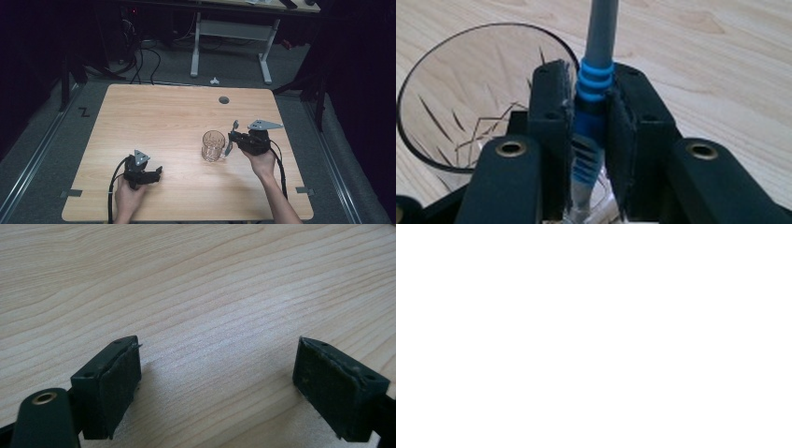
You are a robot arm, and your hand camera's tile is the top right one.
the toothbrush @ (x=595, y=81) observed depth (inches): 3.7
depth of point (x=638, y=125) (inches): 3.0
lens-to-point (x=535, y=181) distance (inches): 2.5
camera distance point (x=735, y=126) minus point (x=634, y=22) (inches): -2.4
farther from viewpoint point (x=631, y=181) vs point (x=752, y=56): point (x=752, y=56)
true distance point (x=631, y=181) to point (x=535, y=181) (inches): 1.0
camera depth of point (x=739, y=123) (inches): 9.9
